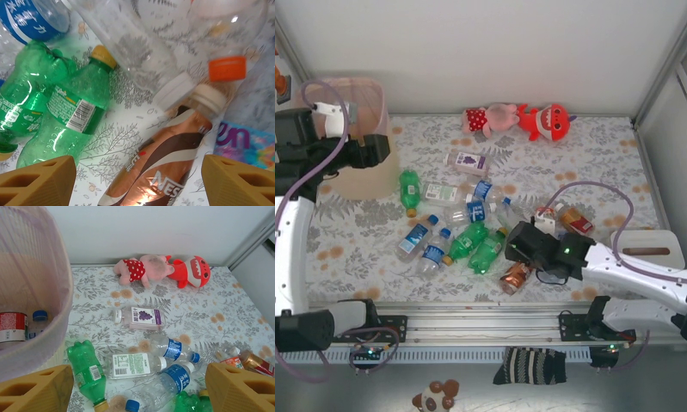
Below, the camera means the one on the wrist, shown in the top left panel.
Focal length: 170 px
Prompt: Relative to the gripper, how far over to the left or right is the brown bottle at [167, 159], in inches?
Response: Something like 1.0 in right.

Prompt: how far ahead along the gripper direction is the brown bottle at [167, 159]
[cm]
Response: 4.0 cm ahead.

